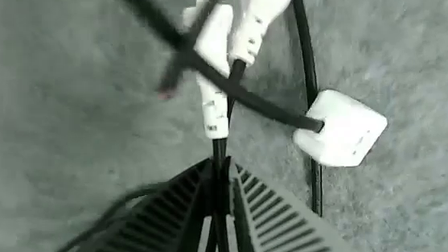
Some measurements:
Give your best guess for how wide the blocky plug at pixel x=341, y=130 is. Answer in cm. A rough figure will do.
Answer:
3 cm
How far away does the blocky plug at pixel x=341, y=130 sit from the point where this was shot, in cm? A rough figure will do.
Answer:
16 cm
